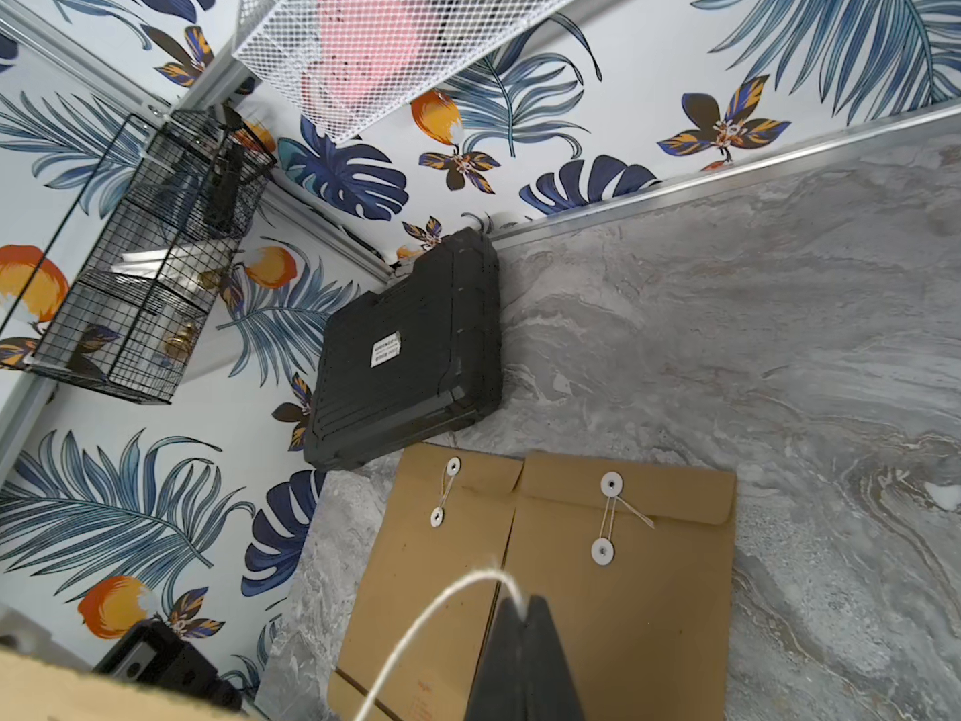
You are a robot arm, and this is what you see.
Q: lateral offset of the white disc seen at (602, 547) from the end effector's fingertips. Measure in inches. Roughly 2.9 in right for the white disc seen at (602, 547).
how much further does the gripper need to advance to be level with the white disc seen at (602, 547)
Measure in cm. Estimated 27.3 cm.
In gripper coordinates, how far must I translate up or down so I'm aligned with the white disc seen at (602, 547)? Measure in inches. The TCP, moving up or down in the tool frame to center on the white disc seen at (602, 547), needs to go 10.7 in down.
